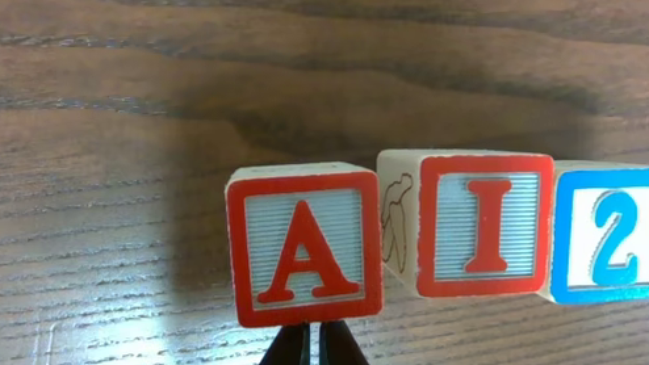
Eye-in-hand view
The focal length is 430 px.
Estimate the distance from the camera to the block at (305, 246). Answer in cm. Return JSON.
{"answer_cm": 8.3}
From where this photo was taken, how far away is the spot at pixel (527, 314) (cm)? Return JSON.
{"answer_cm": 12.7}
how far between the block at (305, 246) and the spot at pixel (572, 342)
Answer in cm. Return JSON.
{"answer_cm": 9.9}
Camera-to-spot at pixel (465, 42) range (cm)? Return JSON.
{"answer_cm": 11.5}
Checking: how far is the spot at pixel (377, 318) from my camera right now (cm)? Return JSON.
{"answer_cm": 11.9}
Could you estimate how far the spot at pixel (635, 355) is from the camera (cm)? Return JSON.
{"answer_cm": 13.5}
